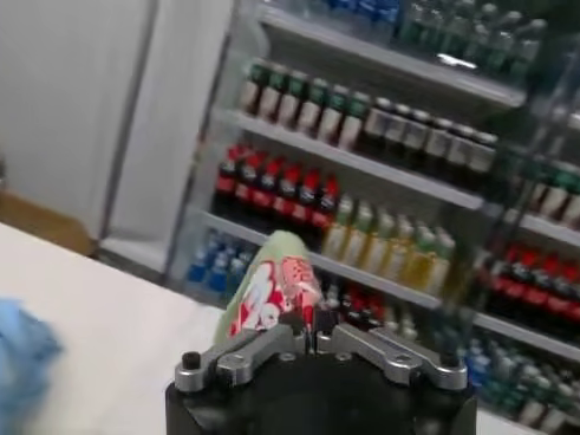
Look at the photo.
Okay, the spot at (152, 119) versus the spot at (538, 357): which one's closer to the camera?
spot at (538, 357)

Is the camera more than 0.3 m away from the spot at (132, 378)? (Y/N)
Y

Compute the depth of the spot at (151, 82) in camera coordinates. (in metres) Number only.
1.89

